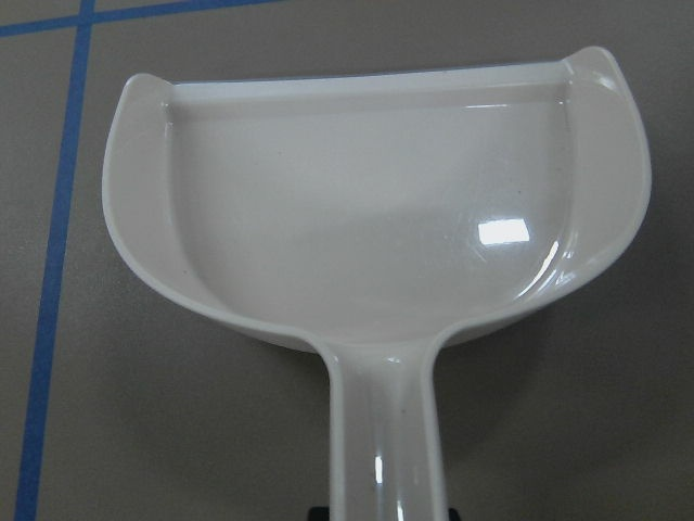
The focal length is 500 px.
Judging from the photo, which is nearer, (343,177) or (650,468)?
(650,468)

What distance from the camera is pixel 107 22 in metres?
0.33

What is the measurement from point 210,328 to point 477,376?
13.0cm

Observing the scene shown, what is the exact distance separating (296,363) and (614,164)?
17.3 centimetres

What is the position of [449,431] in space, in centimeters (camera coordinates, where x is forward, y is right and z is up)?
(22.6, 4.6, -7.5)

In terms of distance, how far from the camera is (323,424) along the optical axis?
0.23 metres

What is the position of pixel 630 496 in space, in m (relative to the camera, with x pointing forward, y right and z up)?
(0.212, 0.120, -0.099)

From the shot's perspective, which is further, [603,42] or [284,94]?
[603,42]

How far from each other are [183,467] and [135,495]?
0.02 metres

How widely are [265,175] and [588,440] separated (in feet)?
0.65

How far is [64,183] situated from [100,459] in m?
0.15

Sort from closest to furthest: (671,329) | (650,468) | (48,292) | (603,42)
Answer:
(650,468) < (671,329) < (48,292) < (603,42)

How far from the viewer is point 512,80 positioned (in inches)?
10.59

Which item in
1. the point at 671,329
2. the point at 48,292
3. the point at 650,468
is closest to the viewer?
the point at 650,468

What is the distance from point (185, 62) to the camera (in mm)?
312

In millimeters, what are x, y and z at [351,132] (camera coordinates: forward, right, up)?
(271, 2, 70)

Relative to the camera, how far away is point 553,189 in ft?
0.83

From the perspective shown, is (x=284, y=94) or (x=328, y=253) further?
(x=284, y=94)

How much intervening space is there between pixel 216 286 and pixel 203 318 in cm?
2.0

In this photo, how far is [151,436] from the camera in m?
0.23

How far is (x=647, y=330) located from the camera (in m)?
0.24

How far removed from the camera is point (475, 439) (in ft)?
0.73

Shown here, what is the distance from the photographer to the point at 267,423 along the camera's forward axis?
0.23 metres
